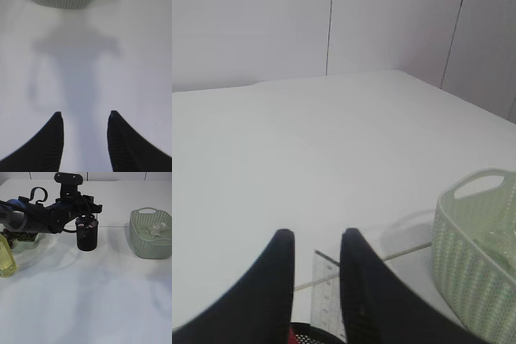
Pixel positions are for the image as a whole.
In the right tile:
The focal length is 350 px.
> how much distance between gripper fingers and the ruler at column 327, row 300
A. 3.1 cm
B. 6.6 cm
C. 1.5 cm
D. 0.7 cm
B
